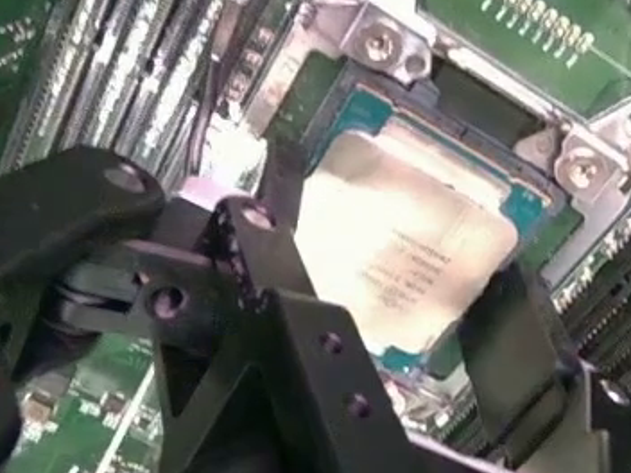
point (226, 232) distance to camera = 110 millimetres
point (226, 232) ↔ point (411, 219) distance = 46 millimetres
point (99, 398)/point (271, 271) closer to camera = Point (271, 271)
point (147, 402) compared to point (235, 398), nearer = Point (235, 398)
